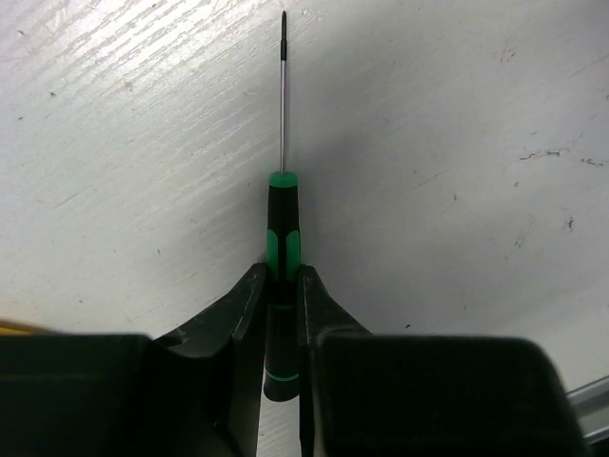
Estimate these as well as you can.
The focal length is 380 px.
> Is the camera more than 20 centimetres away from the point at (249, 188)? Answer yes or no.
no
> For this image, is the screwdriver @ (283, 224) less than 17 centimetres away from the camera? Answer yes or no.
yes
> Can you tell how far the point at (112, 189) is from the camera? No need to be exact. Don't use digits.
thirteen centimetres
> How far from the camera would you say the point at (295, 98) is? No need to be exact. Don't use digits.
twelve centimetres
